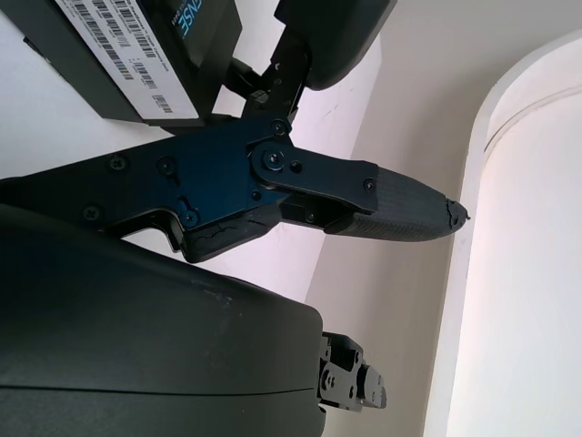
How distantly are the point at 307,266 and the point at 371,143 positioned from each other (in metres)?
0.46

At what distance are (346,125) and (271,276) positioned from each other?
0.41 m

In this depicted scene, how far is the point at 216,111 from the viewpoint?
0.34 meters

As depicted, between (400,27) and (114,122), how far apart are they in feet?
3.73

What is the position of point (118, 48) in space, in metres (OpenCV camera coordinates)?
(-0.087, -0.082, 0.171)

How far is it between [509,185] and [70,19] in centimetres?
109.1

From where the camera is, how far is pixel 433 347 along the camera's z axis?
31.82 inches

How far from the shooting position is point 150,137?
27.5 centimetres

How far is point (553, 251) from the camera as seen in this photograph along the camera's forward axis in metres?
0.87

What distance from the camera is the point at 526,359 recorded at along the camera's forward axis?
781mm

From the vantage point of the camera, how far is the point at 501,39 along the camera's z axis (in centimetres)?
107.1

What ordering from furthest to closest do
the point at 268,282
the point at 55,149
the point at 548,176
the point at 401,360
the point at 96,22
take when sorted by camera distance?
the point at 548,176, the point at 401,360, the point at 268,282, the point at 55,149, the point at 96,22

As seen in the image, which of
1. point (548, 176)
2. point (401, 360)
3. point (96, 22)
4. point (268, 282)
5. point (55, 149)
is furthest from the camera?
point (548, 176)

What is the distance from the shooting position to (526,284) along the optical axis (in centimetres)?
85.3

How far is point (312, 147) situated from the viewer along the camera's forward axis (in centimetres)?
61.4

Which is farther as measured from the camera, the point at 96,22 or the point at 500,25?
the point at 500,25

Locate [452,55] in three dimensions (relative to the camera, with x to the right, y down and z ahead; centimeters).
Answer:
(47.8, -50.8, 110.2)

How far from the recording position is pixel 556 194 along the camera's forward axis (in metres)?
0.94

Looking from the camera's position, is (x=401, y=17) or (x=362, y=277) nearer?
(x=362, y=277)

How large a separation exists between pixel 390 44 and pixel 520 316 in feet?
2.84

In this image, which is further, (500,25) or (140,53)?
(500,25)

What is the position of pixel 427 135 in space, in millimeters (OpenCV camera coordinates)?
(390, -254, 1076)

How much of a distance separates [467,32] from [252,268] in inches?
42.01
